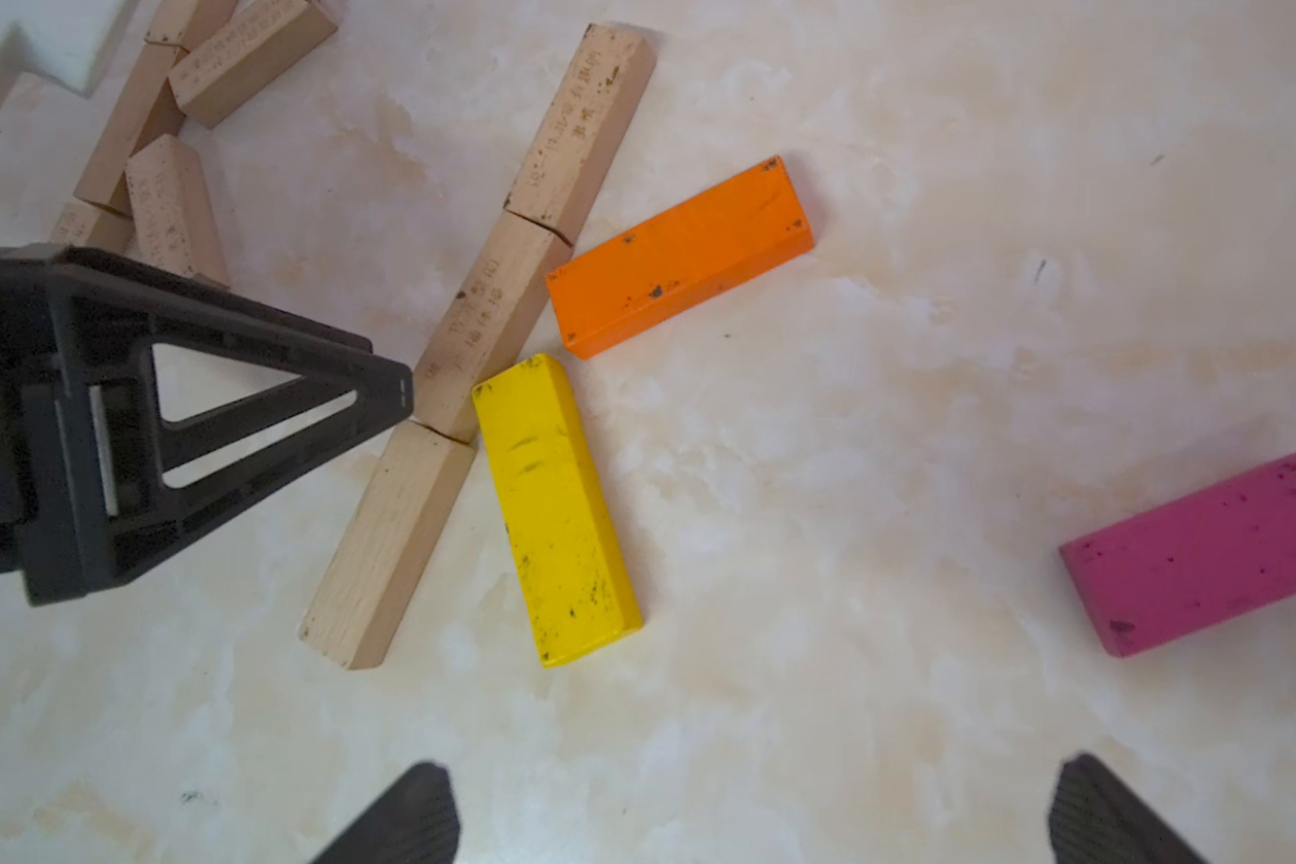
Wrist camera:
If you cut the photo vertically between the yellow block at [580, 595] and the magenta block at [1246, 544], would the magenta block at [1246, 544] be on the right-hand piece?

Yes

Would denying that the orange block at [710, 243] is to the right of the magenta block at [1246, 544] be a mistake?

No

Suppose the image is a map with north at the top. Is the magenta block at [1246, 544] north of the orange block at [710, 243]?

No

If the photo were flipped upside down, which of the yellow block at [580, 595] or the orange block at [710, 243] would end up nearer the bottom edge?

The orange block

